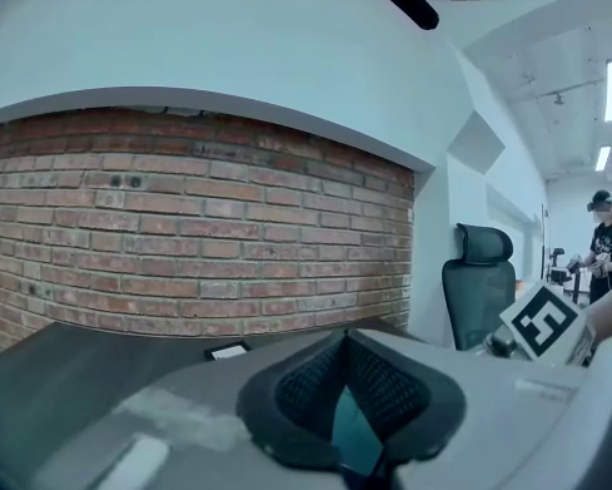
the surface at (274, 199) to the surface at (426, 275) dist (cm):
68.1
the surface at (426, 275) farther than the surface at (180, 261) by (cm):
20.0
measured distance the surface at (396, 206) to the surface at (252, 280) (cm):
63.8
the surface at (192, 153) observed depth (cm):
49.7
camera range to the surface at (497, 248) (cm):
53.8
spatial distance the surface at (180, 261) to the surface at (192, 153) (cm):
31.3
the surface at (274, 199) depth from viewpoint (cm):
58.5
